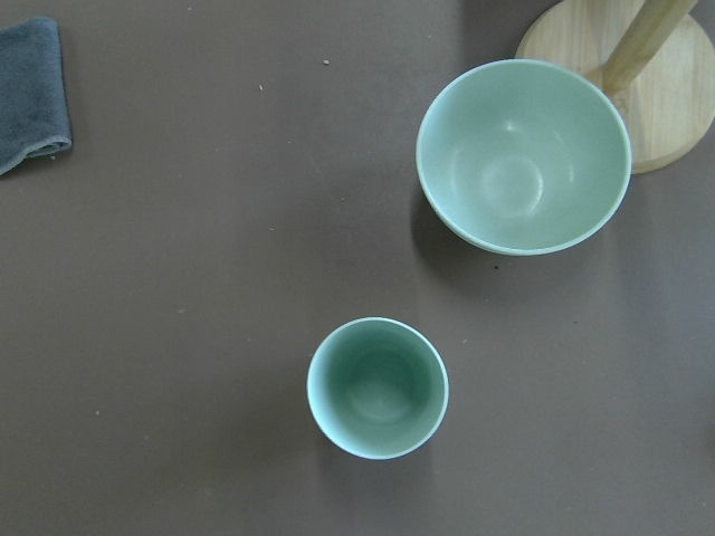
The scene depth at the point at (110, 155) is 41.8 centimetres.
The vector from the point at (651, 179) to the point at (404, 335) has a length of 22.8 centimetres.
The photo places the point at (651, 179) at a depth of 37.9 centimetres.
The distance between the lens and the point at (238, 214) is 39.9 centimetres.
Measured from the camera, the point at (606, 44) is 39.0 centimetres away.
The point at (238, 214) lies at a distance from the point at (156, 344) of about 11.4 centimetres.
The point at (585, 140) and the point at (606, 44) are 9.7 centimetres apart.
From where the picture was taken, the point at (585, 140) is about 35.0 centimetres away.
